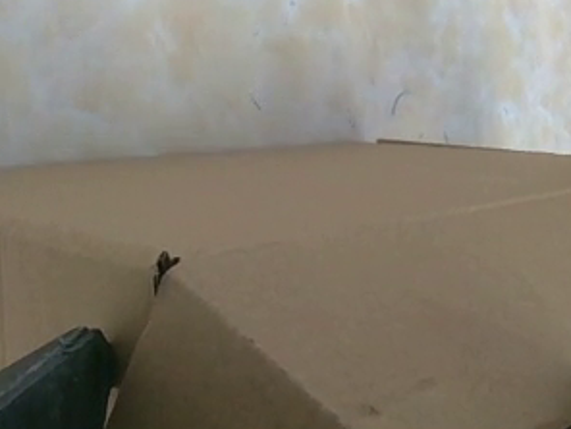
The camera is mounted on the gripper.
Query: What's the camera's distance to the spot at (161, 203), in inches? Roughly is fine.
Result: around 8 inches
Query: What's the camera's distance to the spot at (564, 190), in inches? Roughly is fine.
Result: around 9 inches
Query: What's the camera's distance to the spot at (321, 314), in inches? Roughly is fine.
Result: around 5 inches
